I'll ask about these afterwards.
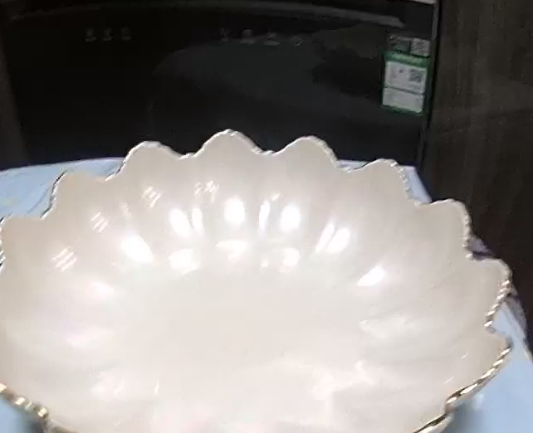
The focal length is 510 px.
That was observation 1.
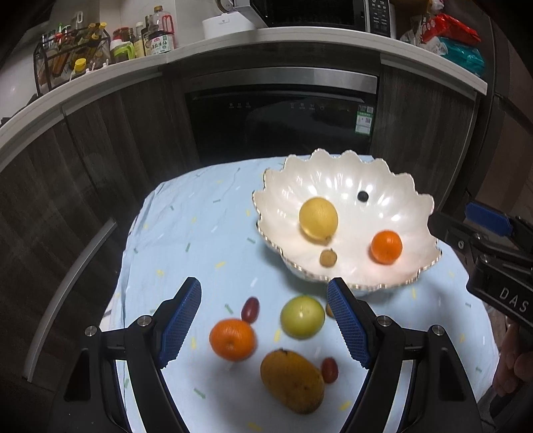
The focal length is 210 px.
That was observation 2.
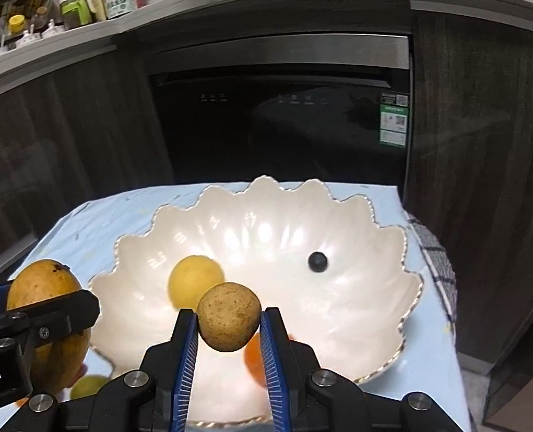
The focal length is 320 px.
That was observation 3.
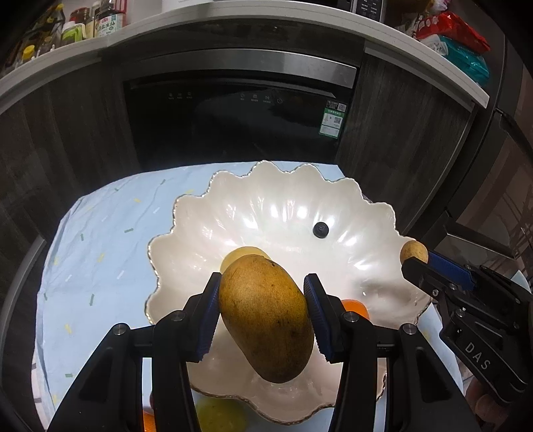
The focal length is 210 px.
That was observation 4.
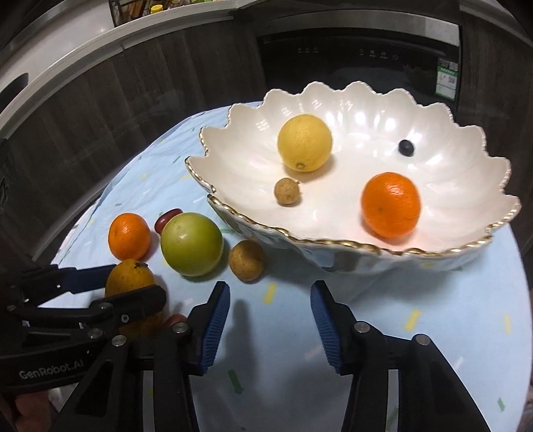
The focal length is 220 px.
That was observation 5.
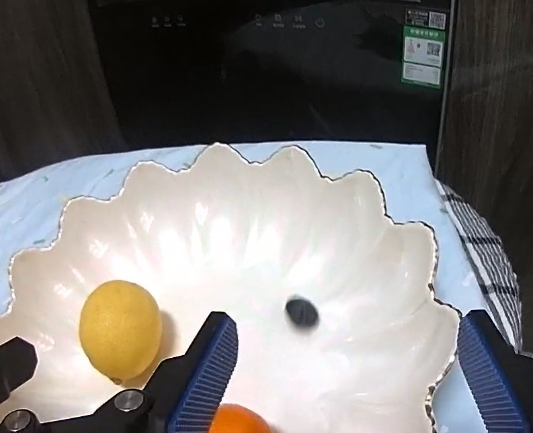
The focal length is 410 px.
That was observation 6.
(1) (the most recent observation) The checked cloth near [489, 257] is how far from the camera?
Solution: ~27.7 centimetres
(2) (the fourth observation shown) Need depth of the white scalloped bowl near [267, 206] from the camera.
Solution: ~26.5 centimetres
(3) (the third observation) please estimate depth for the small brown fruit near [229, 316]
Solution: ~11.0 centimetres
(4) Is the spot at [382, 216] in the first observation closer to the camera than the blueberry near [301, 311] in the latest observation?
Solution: No
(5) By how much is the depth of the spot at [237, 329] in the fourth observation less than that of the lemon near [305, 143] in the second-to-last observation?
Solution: 8.3 centimetres
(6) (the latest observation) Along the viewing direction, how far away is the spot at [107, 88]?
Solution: ~71.1 centimetres
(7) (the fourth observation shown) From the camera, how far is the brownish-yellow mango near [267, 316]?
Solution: ~8.9 centimetres
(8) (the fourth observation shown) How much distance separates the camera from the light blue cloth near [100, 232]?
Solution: ~23.3 centimetres
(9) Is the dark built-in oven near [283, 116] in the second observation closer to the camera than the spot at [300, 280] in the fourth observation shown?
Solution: No
